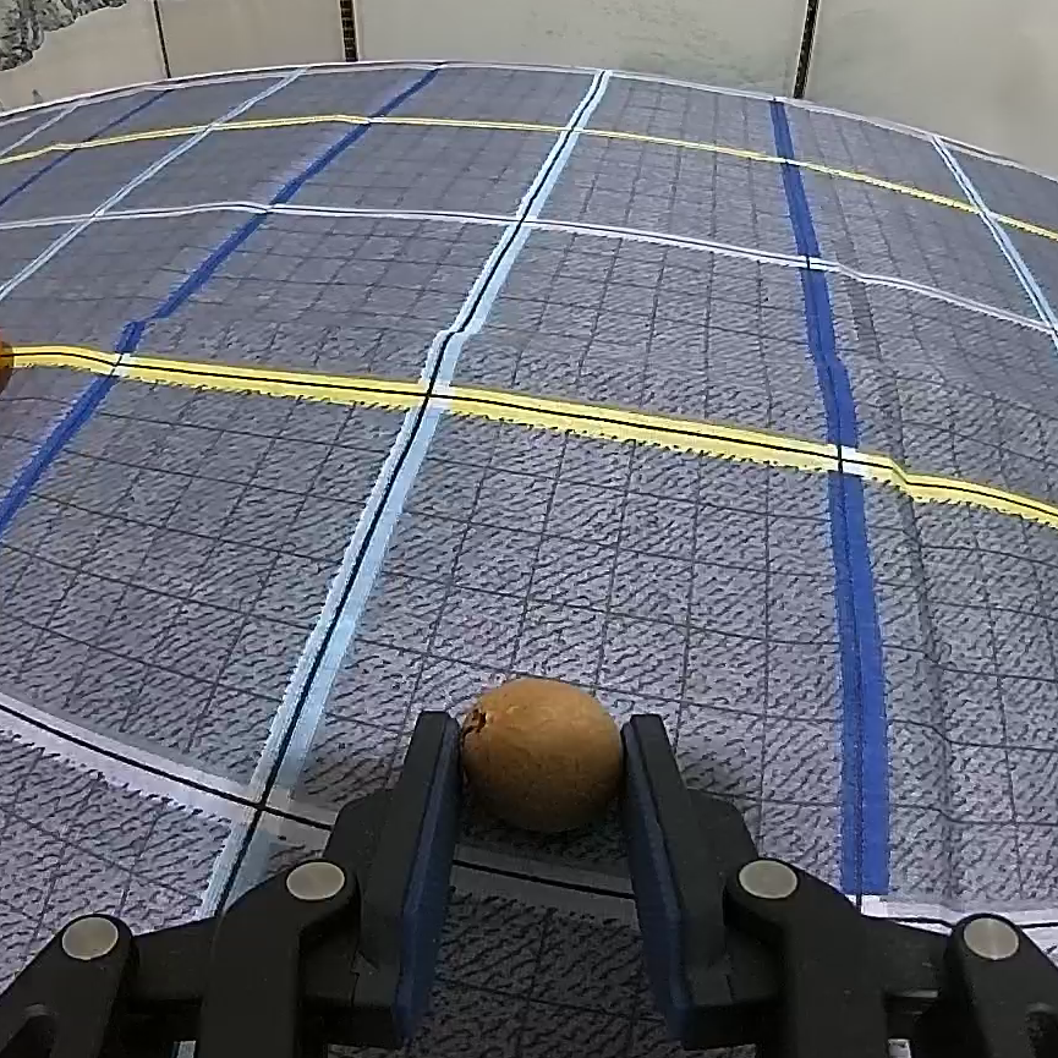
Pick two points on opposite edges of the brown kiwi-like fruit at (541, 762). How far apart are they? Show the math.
True size ≈ 2.5 cm
Endpoints: (541, 678), (541, 836)
Apparent size = 836 - 678 = 158 px
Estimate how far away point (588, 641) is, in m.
0.144
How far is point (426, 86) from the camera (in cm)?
37.6
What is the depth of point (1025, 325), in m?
0.226
